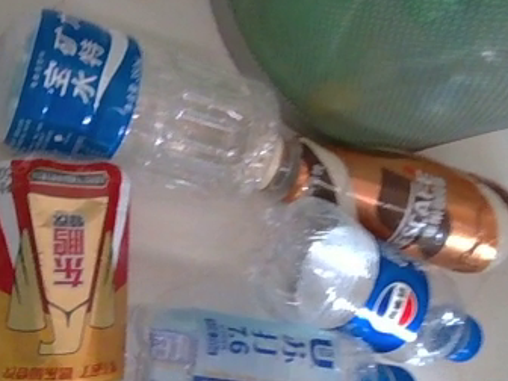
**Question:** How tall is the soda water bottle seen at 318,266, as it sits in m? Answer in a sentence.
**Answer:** It's 0.062 m tall.

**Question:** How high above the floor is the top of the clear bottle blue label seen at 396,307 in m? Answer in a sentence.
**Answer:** It reaches 0.059 m.

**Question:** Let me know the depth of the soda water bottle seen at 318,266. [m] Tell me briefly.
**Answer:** Somewhere near 0.274 m.

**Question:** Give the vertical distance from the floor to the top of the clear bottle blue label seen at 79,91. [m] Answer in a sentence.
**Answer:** Its top is 0.064 m up.

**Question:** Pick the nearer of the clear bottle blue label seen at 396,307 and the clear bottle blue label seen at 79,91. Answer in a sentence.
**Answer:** The clear bottle blue label seen at 79,91 is closest.

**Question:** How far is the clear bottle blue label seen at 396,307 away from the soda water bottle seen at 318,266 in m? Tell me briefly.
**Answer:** Approximately 0.052 m.

